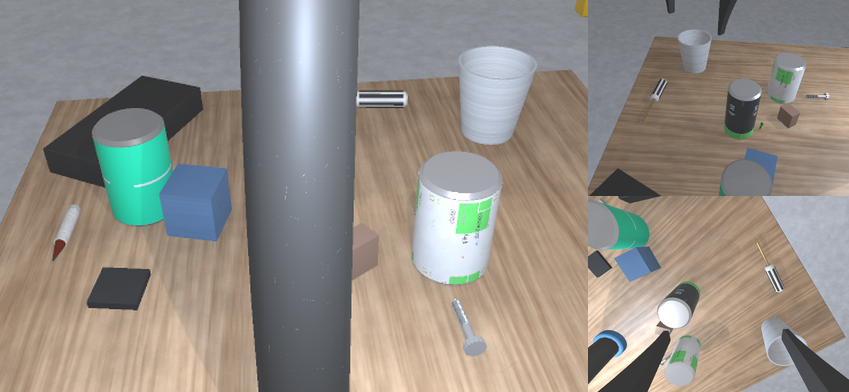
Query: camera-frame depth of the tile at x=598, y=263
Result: The tile at x=598, y=263 is at a depth of 342 mm.
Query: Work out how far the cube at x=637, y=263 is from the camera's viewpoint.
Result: The z-distance from the camera to the cube at x=637, y=263 is 292 mm.
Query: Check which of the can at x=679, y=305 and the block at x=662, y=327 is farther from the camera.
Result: Comparing the block at x=662, y=327 and the can at x=679, y=305, the more distant object is the block.
